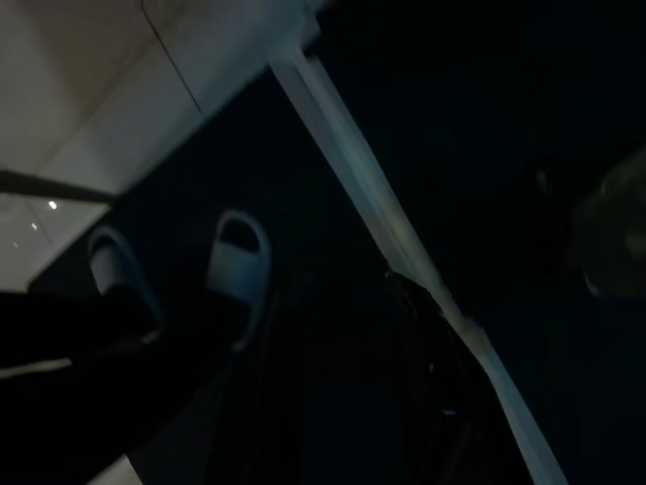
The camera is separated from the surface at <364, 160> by 636 mm.
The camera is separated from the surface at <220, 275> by 693 mm.
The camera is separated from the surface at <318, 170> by 691 mm.
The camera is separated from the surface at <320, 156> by 684 mm.
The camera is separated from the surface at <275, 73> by 668 mm.
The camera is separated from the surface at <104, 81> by 832 mm.
